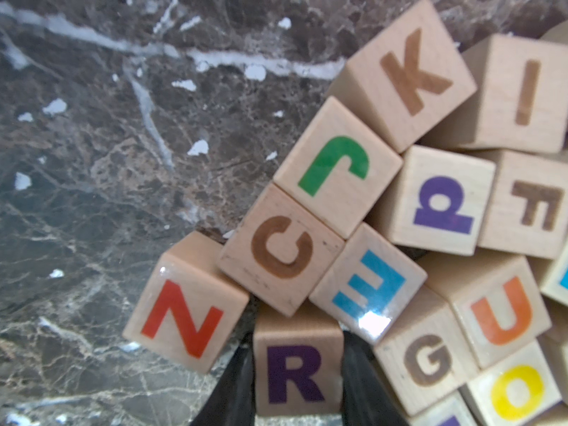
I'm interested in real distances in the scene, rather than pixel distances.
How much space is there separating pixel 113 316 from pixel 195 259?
59 mm

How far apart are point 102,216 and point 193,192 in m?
0.038

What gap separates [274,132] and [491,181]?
76 millimetres

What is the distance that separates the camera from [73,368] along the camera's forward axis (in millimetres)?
110

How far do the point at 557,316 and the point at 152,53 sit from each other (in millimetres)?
182

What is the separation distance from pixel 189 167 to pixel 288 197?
0.162 feet

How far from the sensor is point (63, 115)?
0.309ft

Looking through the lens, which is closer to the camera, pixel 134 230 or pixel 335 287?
pixel 335 287

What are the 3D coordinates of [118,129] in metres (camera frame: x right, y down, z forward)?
(-0.064, -0.031, 0.095)

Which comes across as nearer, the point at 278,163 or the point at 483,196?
the point at 483,196

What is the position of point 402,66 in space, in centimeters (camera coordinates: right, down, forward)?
(3.4, -4.0, 6.6)

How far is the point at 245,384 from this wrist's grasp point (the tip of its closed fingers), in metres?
0.028

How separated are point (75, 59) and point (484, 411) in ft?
0.637

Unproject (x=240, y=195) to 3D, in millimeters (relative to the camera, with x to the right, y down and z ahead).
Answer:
(-18, -7, 100)

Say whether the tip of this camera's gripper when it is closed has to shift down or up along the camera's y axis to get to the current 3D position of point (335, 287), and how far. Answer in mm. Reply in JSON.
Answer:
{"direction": "up", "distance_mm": 26}

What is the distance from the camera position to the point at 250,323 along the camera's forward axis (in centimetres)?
10.8

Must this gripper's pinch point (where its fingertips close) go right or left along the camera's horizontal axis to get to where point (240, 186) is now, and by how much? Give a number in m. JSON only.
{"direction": "left", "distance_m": 0.022}

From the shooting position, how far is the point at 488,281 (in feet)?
0.253

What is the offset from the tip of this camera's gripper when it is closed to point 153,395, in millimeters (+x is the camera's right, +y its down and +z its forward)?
(-63, 29, 16)

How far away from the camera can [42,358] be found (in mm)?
109

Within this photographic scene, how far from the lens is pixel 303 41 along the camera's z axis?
92 millimetres

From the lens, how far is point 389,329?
3.25 inches

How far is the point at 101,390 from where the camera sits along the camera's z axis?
0.112 meters

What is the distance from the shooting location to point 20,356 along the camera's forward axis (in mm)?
108

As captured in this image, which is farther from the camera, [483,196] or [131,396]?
[131,396]
